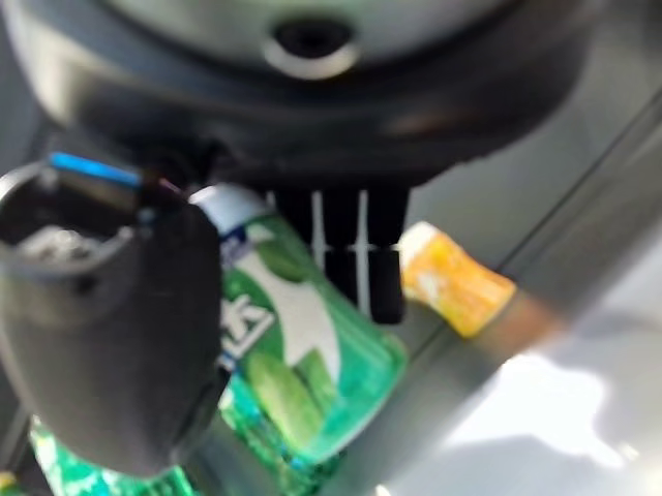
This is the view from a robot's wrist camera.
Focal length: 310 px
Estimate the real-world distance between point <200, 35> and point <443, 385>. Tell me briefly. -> That's roughly 0.129 m.
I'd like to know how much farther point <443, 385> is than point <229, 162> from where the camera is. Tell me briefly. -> It's 0.054 m farther away.
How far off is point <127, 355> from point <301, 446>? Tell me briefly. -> Roughly 0.052 m in a straight line.
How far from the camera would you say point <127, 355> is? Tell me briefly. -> Close to 0.061 m.
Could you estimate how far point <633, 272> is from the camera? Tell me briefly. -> It's about 0.064 m away.
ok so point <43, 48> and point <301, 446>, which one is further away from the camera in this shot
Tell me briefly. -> Point <301, 446>, by depth.
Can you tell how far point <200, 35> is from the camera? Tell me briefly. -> The camera is 0.043 m from point <200, 35>.
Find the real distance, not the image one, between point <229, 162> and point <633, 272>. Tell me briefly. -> Close to 0.088 m.
